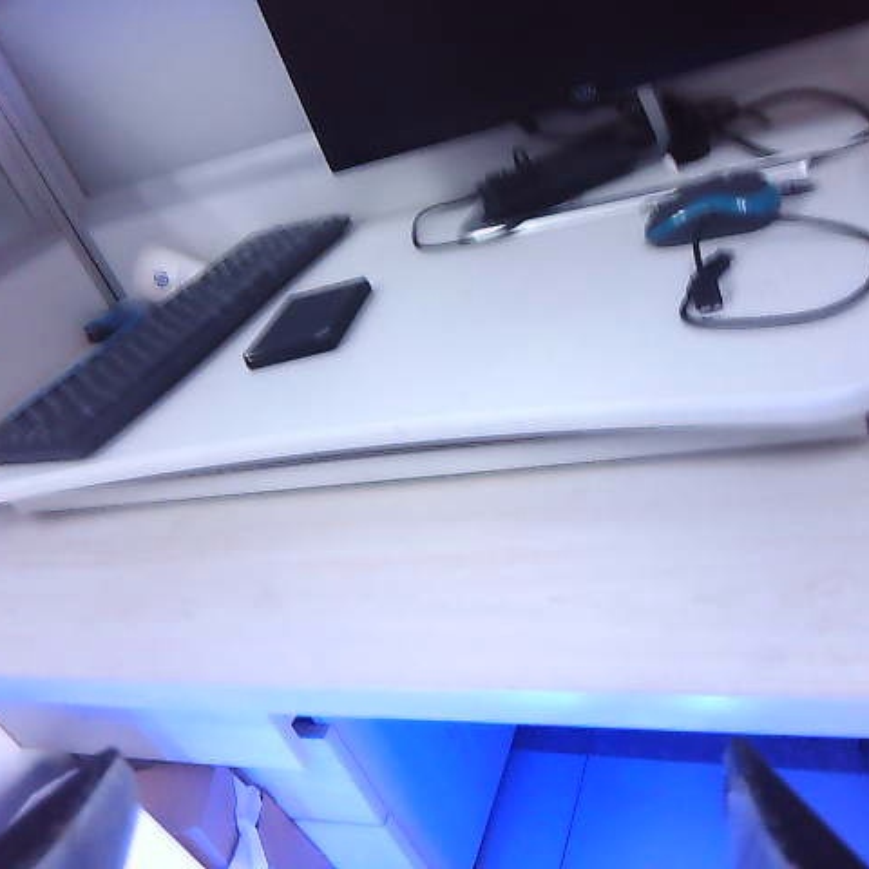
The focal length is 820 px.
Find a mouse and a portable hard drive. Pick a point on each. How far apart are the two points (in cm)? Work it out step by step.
Mouse: at (735, 203), depth ≈ 56.7 cm
Portable hard drive: at (312, 321), depth ≈ 68.2 cm
Offset across the image ≈ 32.6 cm
Depth offset = 68.2 - 56.7 = 11.5 cm
Distance = √(offset across the image² + depth offset²) = √(32.6² + 11.5²) = 34.6 cm
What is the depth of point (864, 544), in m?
0.390
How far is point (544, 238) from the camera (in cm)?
71.1
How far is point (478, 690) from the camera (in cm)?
39.4
